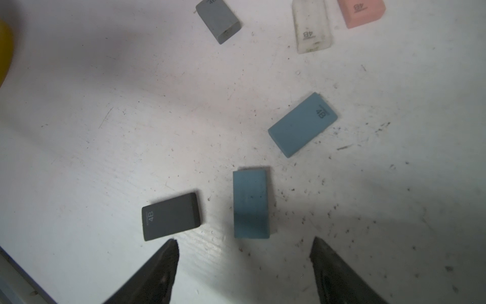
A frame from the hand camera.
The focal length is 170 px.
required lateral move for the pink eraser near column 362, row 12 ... Right
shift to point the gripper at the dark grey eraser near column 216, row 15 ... Left 1 inch; up 5 inches
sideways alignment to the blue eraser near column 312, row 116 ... Right 2 inches
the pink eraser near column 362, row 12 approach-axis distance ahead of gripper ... 4 inches
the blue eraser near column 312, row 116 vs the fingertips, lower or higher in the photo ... Higher
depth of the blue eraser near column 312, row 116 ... 5 inches
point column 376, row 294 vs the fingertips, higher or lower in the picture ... Lower
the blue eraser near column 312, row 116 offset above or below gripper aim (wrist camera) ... Up 2 inches
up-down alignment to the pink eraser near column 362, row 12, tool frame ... Up 5 inches
